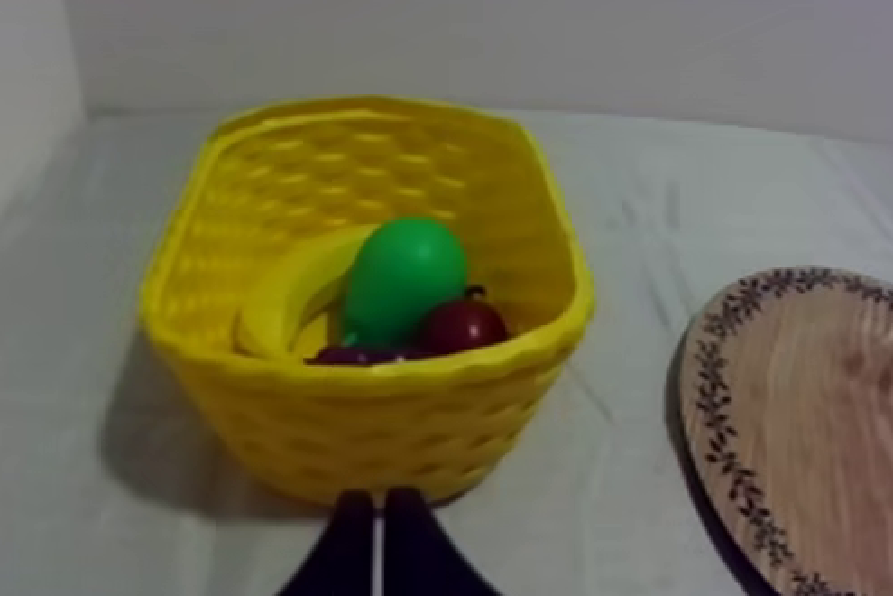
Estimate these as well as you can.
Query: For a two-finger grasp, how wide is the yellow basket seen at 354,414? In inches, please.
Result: 7.0 inches
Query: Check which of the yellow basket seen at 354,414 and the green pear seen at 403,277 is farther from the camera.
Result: the green pear
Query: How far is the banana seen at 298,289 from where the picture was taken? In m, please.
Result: 0.397 metres
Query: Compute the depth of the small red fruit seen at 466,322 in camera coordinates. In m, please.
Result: 0.342 metres
